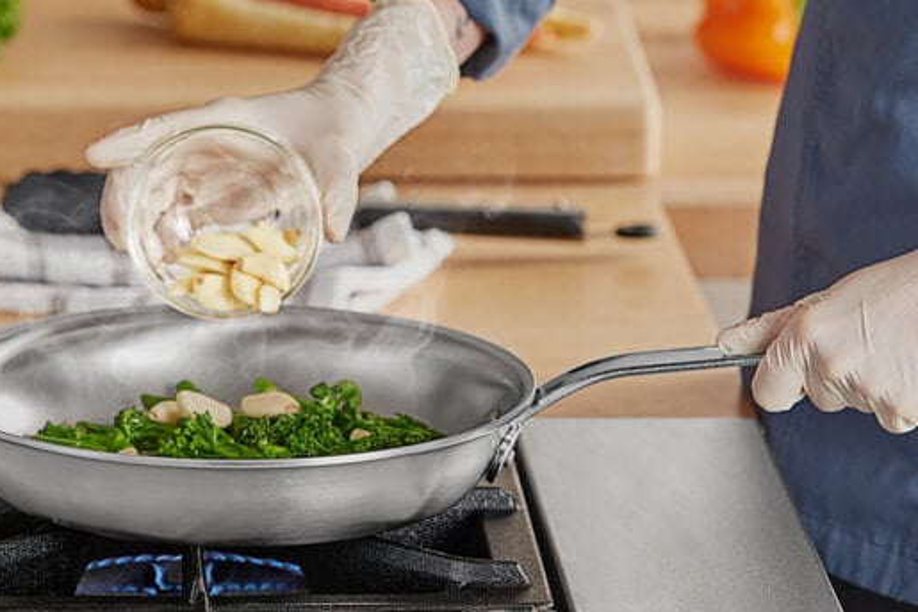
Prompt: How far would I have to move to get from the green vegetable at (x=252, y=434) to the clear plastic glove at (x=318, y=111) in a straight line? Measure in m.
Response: 0.23m.

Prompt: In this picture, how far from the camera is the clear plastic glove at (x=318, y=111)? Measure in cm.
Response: 150cm.

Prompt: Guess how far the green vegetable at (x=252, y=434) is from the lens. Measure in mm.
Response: 1327mm.

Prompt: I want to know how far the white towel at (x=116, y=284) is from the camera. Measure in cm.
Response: 164cm.

